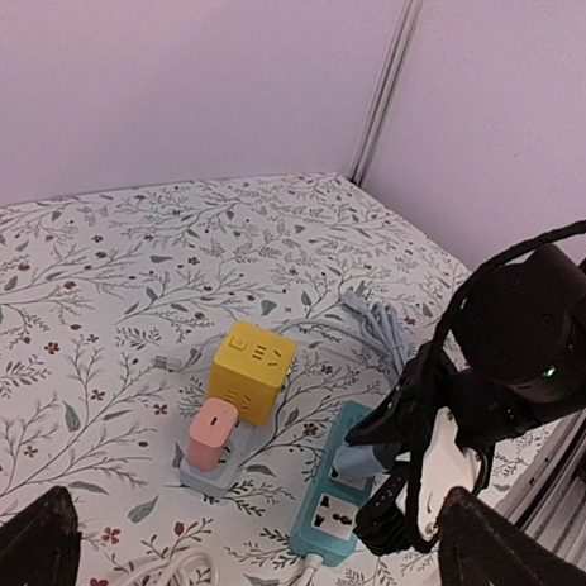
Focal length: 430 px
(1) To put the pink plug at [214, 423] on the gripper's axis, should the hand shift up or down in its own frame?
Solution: Down.
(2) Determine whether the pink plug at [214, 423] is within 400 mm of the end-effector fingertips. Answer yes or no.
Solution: Yes.
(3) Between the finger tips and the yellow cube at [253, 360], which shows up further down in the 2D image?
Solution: The finger tips.
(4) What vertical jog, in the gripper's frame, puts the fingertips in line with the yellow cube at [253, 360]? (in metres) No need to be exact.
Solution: Down: 0.11 m.
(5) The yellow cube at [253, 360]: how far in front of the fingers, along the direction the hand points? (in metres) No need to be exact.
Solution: About 0.23 m.
